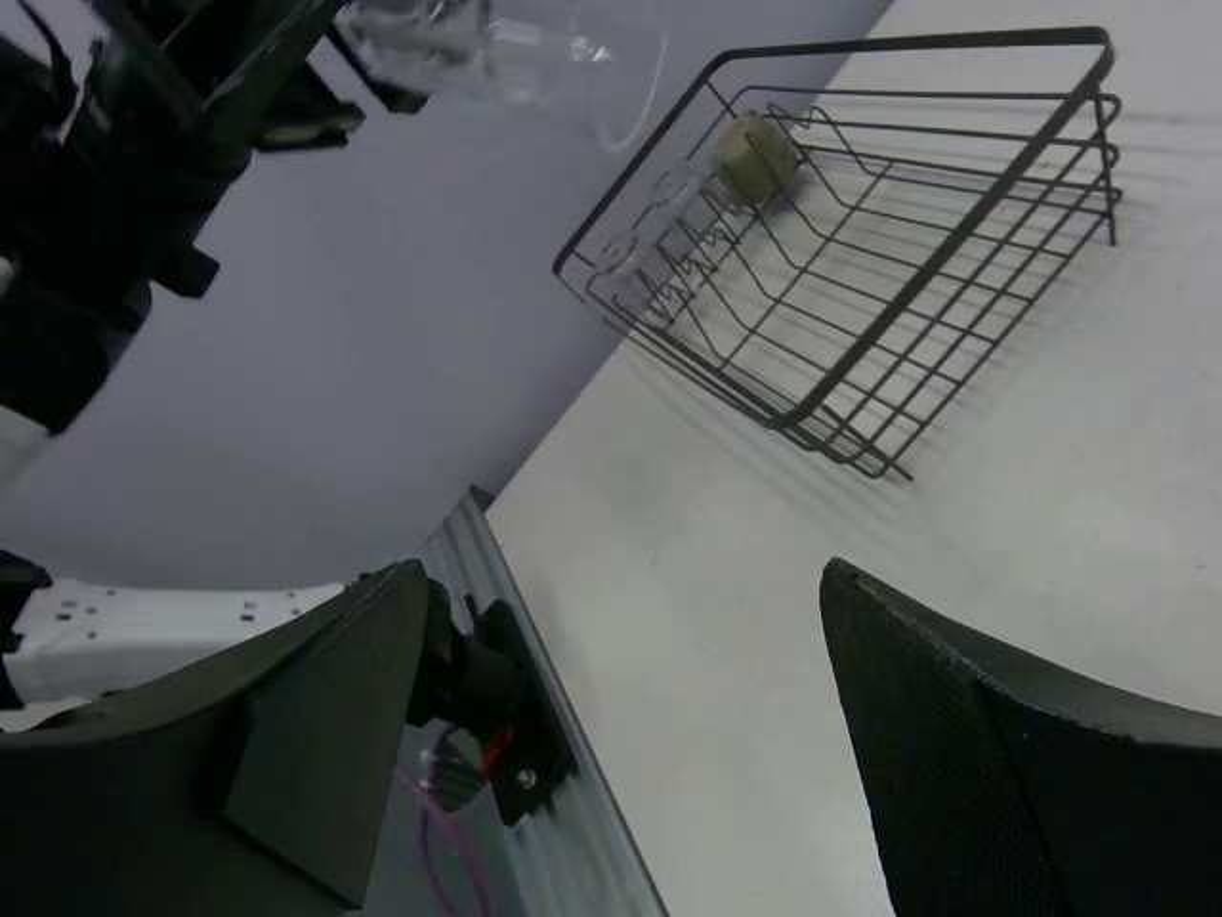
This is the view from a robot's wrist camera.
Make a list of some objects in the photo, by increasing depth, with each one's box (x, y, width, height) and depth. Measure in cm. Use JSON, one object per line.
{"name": "black wire dish rack", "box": [554, 27, 567, 451], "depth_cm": 54.3}
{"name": "green sponge", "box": [714, 111, 88, 95], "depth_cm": 64.2}

